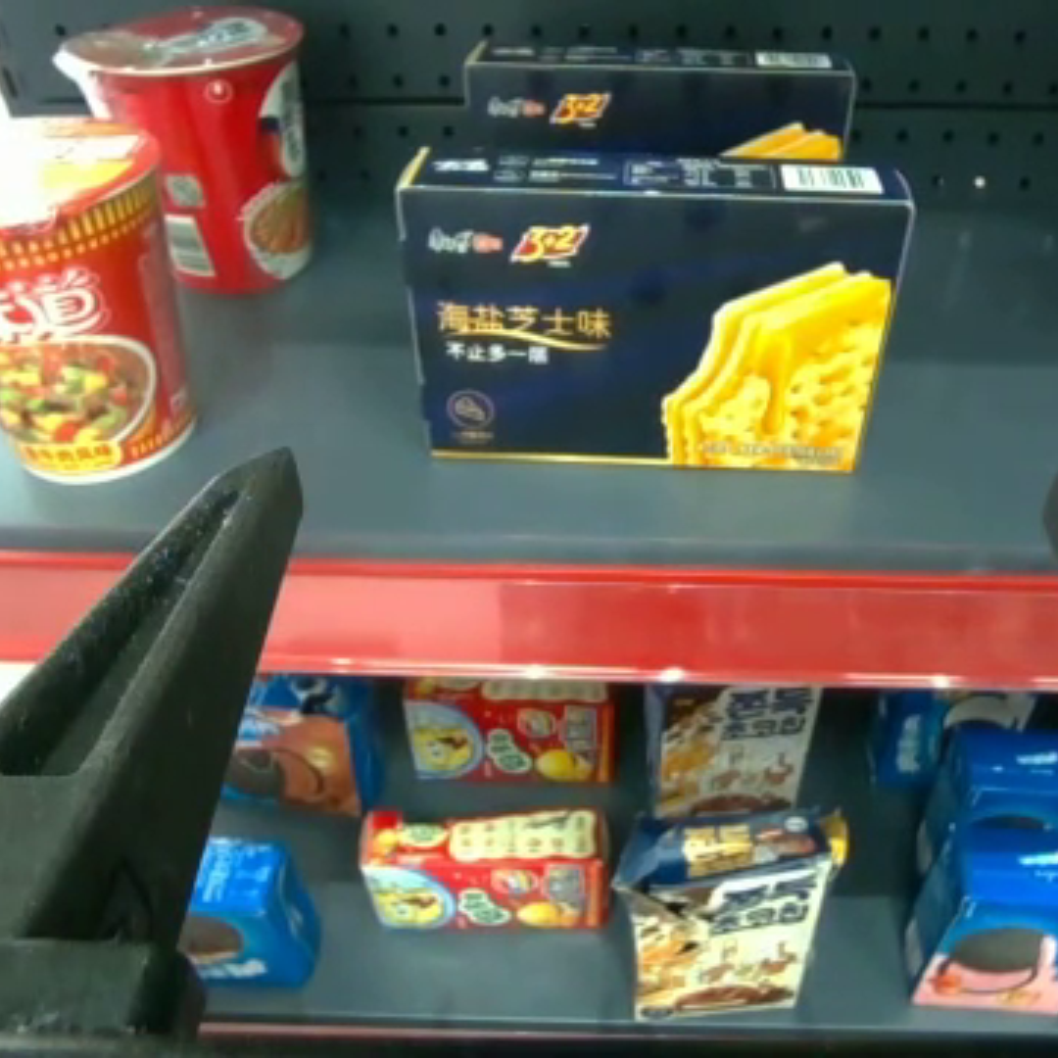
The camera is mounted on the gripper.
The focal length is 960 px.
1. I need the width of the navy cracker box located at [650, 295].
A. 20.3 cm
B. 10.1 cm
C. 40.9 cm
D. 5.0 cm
B.
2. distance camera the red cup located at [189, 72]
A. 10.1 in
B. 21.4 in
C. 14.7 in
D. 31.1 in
C.
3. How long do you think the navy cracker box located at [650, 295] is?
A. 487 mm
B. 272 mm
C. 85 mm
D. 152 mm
D.
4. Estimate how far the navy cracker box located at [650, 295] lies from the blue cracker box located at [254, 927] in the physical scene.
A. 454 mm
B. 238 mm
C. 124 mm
A.
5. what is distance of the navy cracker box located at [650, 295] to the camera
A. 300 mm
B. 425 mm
A.
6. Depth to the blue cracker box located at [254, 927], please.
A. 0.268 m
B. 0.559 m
B.
